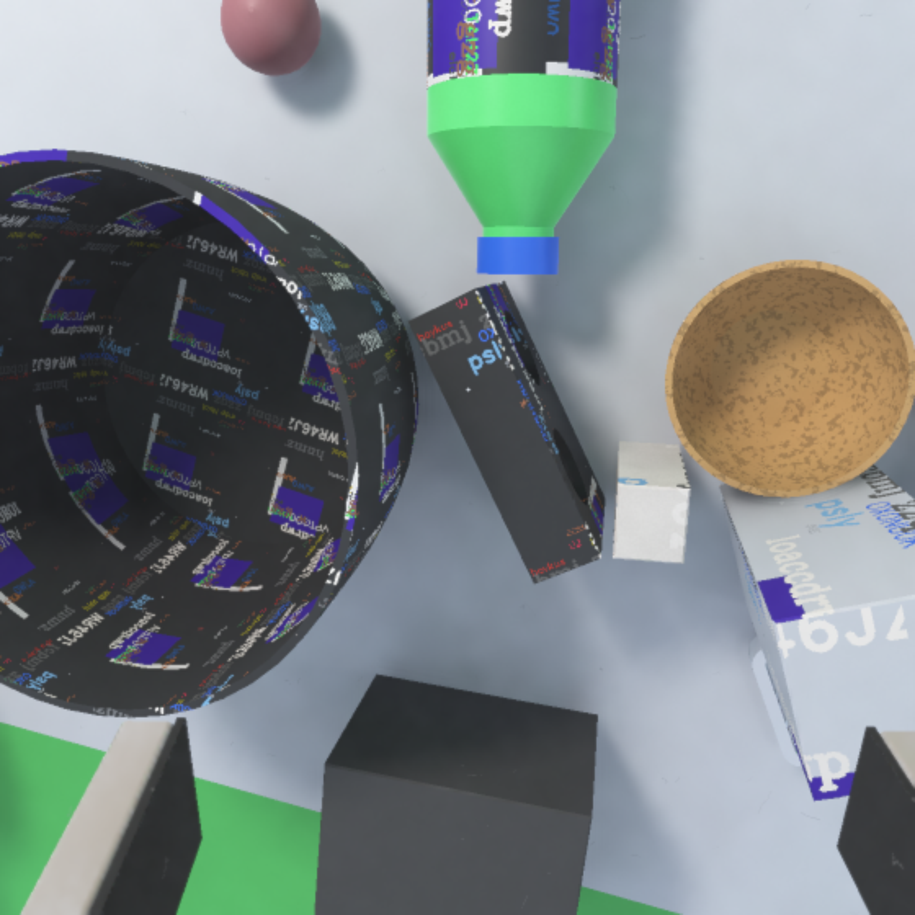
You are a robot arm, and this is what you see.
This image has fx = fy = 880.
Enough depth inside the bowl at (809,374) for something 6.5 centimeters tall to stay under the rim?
No
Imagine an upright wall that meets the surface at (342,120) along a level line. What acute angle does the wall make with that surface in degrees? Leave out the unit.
90
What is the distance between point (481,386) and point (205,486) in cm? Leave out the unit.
16.6
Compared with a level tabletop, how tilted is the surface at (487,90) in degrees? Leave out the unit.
13
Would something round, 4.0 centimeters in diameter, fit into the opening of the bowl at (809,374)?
Yes
